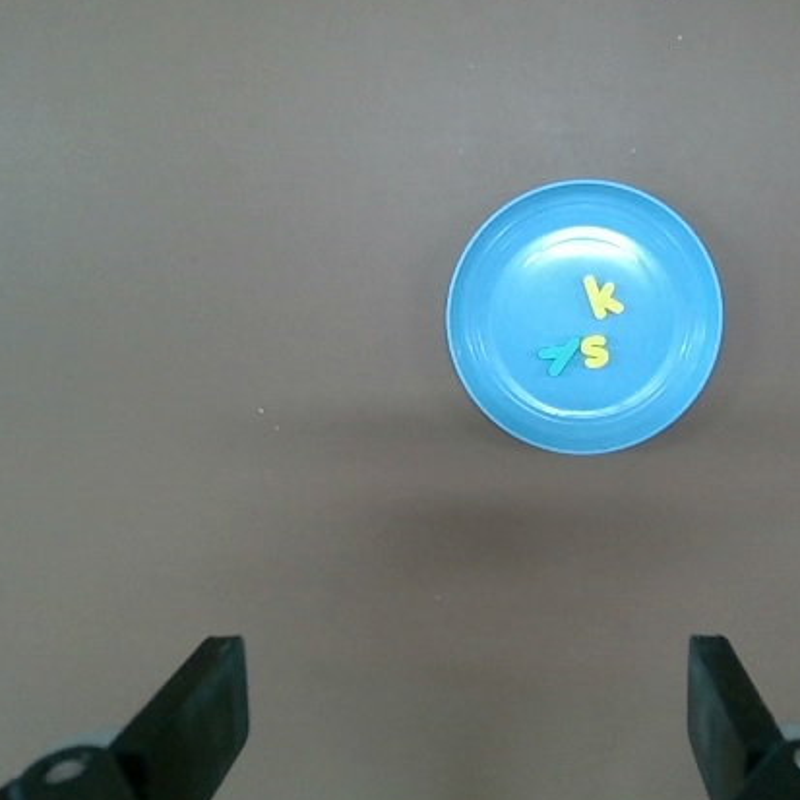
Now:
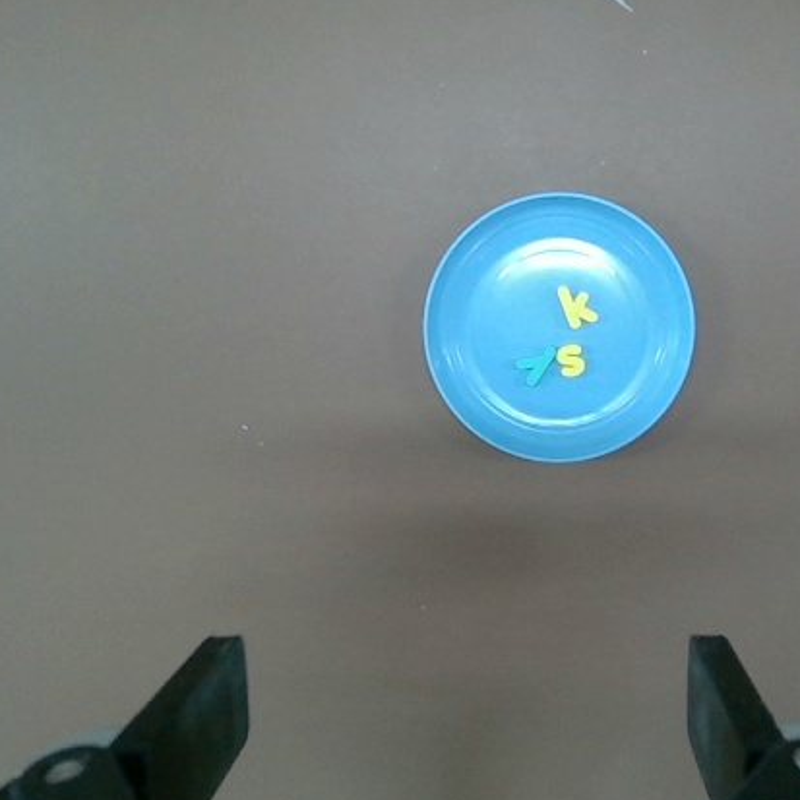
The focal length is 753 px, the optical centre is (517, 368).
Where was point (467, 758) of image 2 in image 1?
[478, 748]
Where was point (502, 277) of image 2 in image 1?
[527, 265]
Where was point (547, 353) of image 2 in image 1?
[571, 343]
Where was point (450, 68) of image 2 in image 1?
[480, 49]
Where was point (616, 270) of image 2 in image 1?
[644, 260]
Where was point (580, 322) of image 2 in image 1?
[605, 312]
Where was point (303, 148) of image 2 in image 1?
[327, 127]
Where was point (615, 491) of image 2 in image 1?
[634, 484]
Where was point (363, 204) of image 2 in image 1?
[387, 186]
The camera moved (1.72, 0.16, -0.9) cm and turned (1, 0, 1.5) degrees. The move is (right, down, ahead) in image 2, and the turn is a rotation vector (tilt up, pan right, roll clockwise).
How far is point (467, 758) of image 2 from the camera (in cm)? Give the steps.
Same point in image 1: (478, 748)
Lens distortion: small
Corrected for the turn = (478, 748) rotated by (-1, 0, -1.5) degrees = (488, 766)
Disparity in x = 488 - 467 = 21 px
Pixels from centre = 488 - 517 = -29 px
Depth = (focal length · move right - pixels from centre · move ahead) / disparity = (753 · 1.72 - (-29) · (-0.9)) / 21 = (1295.16 - 26.1) / 21 = 1269.06 / 21 = 60.4 cm
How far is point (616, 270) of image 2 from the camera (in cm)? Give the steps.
Same point in image 1: (644, 260)
Lens distortion: small
Corrected for the turn = (644, 260) rotated by (-1, 0, -1.5) degrees = (641, 270)
Disparity in x = 641 - 616 = 25 px
Pixels from centre = 641 - 517 = 124 px
Depth = (focal length · move right - pixels from centre · move ahead) / disparity = (753 · 1.72 - 124 · (-0.9)) / 25 = (1295.16 - (-111.6)) / 25 = 1406.76 / 25 = 56.3 cm
